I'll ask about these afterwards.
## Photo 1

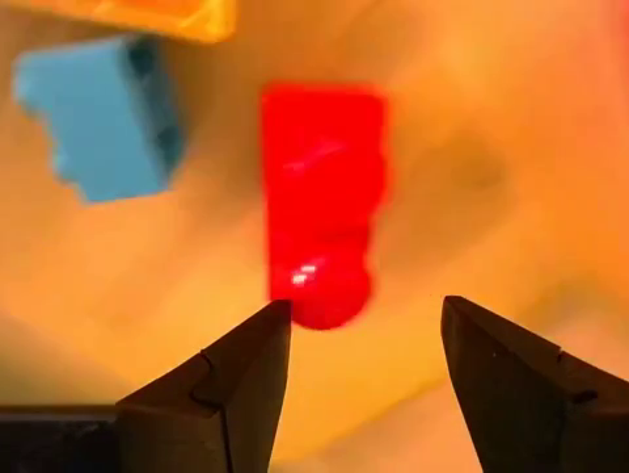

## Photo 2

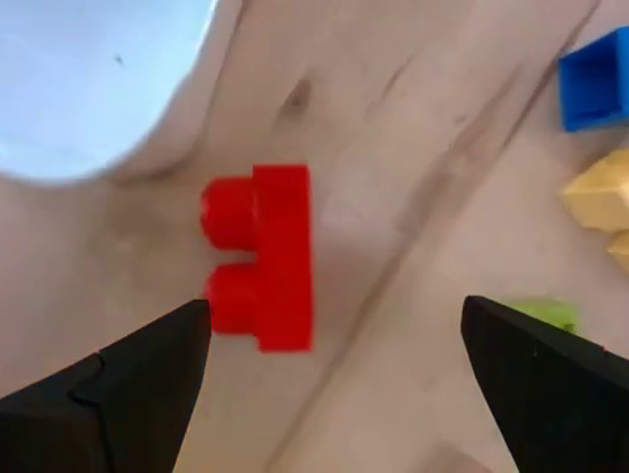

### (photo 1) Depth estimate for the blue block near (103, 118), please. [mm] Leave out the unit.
88

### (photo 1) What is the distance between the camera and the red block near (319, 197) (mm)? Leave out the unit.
100

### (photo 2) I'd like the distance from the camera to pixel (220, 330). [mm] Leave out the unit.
151

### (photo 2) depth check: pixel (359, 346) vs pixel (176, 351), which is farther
pixel (359, 346)

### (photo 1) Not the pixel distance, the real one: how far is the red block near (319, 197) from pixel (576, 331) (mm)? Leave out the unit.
148

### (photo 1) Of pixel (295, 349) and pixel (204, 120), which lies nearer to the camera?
pixel (204, 120)

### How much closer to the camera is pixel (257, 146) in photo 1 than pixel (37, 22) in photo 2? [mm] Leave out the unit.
27

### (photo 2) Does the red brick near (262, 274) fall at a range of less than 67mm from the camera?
No.

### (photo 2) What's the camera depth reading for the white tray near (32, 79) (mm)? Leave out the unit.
156

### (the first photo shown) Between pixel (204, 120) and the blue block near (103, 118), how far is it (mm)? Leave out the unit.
38

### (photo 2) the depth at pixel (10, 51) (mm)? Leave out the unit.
154

